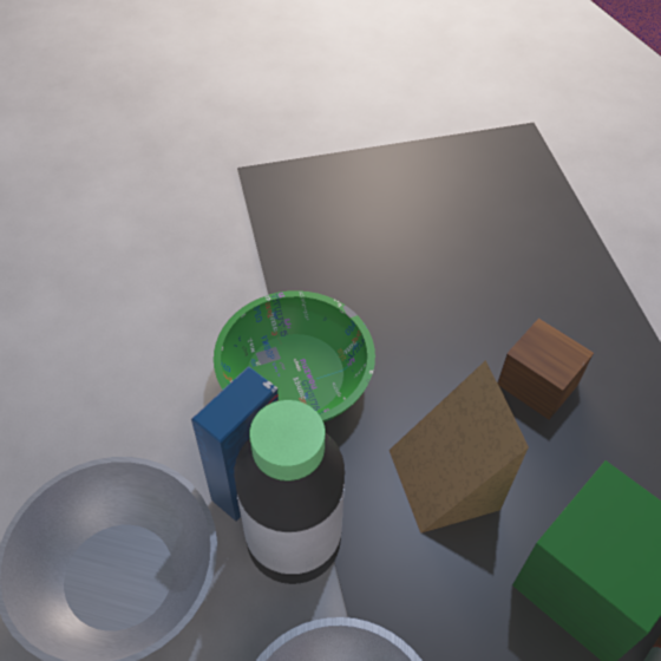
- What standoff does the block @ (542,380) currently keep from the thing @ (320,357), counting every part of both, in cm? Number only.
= 7
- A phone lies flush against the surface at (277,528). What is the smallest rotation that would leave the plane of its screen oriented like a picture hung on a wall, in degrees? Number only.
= 0
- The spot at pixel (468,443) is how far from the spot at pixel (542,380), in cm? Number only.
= 7
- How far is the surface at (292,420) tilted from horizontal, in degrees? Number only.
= 0
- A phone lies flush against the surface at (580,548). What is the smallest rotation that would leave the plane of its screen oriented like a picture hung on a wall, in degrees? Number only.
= 90
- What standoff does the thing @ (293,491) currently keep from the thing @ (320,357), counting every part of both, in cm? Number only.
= 3
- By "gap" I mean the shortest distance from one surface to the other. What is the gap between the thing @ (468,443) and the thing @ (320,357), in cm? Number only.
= 3
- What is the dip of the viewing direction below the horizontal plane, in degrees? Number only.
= 54
